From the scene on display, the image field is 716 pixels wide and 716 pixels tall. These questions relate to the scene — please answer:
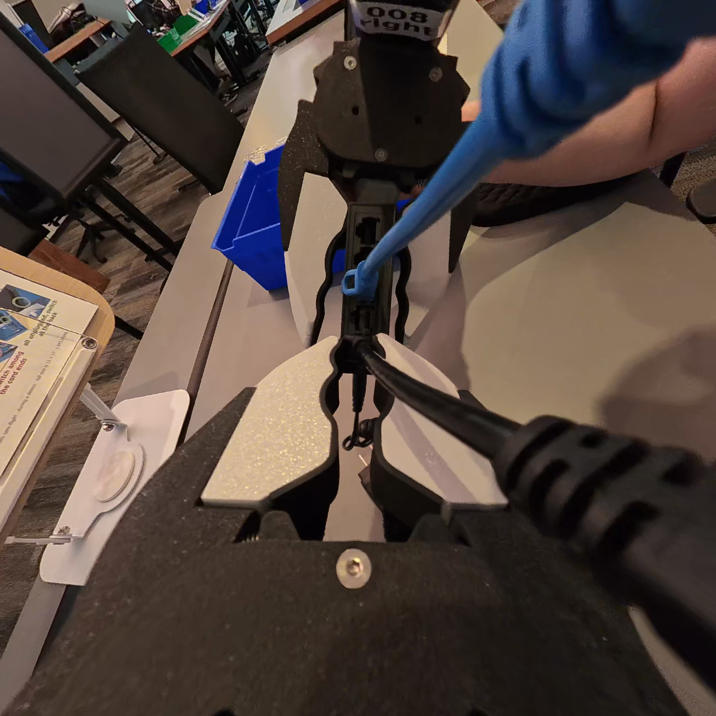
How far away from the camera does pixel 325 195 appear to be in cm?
15.5

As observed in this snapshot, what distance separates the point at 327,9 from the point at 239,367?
1.82 meters

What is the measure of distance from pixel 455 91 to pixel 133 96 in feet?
4.09

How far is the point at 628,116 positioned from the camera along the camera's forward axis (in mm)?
256

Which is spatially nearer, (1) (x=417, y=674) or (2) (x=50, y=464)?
(1) (x=417, y=674)

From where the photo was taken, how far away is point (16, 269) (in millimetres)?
292

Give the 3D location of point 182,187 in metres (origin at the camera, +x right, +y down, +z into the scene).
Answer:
(-1.802, -1.748, 3.078)

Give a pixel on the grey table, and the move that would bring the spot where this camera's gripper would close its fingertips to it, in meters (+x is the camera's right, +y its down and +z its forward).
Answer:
(542, 310), offset (0.179, -0.038, 0.146)

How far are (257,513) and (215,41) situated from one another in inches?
197.26

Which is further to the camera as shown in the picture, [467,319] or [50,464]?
[50,464]

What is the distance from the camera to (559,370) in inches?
10.17

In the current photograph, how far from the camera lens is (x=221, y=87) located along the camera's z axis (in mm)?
4210

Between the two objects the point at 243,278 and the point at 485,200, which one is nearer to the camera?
the point at 485,200

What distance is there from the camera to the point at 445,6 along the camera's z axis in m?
0.11

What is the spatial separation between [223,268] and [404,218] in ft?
1.85

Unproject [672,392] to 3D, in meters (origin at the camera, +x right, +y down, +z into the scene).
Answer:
(0.233, 0.026, 0.223)

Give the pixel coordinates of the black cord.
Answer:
(445, 407)

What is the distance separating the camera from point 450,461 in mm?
72

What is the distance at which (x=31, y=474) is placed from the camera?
25.0cm
